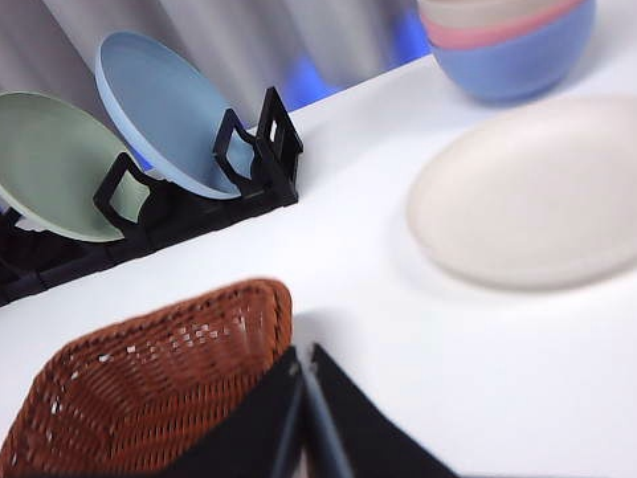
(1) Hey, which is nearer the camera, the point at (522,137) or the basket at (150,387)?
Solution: basket at (150,387)
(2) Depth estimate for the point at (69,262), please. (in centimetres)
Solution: 65.6
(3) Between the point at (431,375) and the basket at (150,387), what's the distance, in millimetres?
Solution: 206
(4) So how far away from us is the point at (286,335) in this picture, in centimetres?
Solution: 37.4
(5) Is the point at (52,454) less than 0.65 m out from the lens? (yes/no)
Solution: yes
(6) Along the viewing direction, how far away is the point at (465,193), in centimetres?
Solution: 48.3
